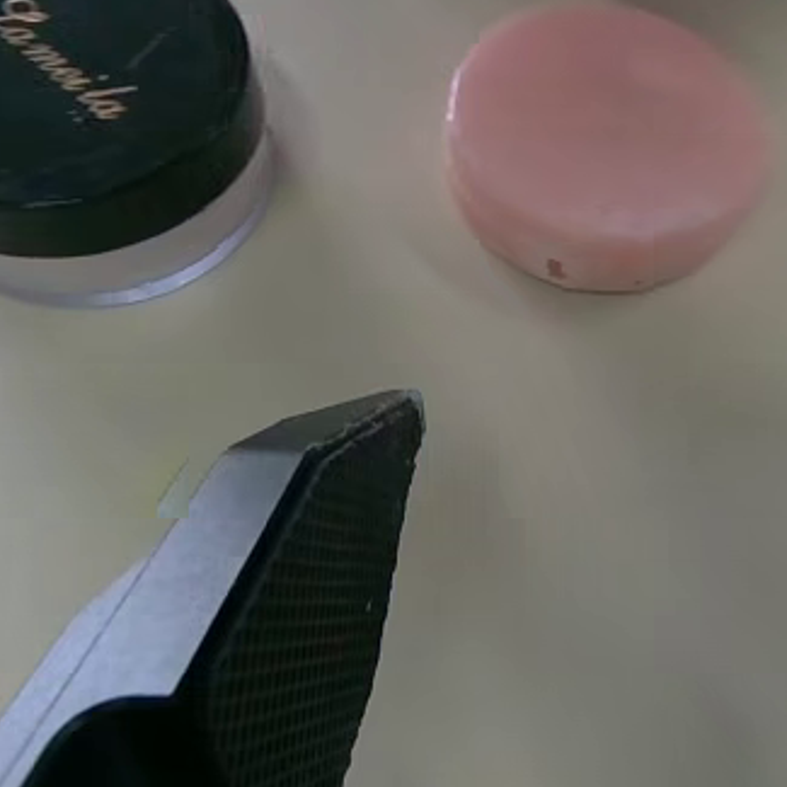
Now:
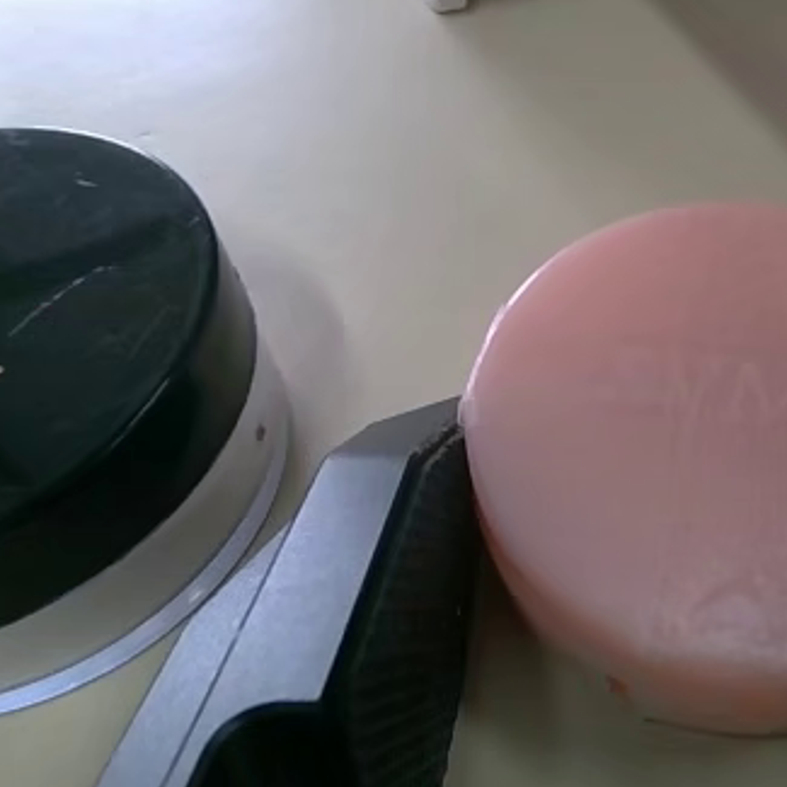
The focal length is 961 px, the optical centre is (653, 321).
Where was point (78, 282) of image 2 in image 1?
[158, 37]
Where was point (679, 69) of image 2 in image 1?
out of view
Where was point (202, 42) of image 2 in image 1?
out of view
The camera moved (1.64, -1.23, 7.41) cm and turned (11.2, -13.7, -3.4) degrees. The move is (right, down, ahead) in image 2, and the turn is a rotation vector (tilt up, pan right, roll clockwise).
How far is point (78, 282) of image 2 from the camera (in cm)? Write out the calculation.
Match in image 1: (158, 37)
Lens distortion: small
Without the rotation = (158, 37) rotated by (-11.2, 13.7, 3.4) degrees = (444, 229)
Shift in x = 444 - 78 = 366 px
Pixels from centre = 444 - 653 = -209 px
Depth = (focal length * move right - pixels from centre * move ahead) / shift = (961 * 1.64 - (-209) * 7.41) / 366 = (1576.04 - (-1548.69)) / 366 = 3124.73 / 366 = 8.5 cm
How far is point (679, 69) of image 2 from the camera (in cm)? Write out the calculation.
Match in image 1: out of view, so can't triangulate
Depth by eye ≈ 15.4 cm
